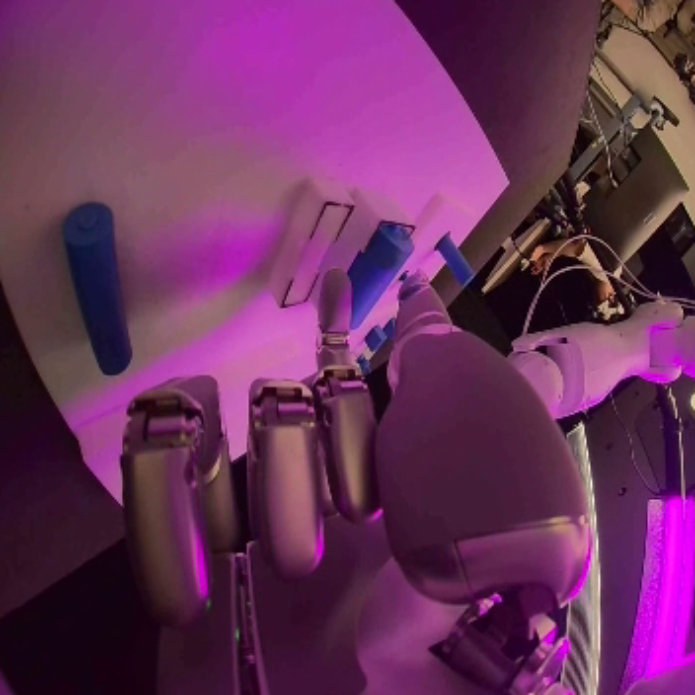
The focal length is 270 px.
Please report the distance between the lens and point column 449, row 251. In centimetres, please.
The camera is 23.1 centimetres from point column 449, row 251.
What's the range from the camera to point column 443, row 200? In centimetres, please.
Roughly 18.4 centimetres from the viewpoint.
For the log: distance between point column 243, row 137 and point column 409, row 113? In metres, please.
About 0.080 metres, straight-line.
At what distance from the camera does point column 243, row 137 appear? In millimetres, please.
Looks like 73 millimetres.
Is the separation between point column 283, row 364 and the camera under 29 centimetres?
yes
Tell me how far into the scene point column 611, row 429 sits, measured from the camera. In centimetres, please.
Close to 173.7 centimetres.
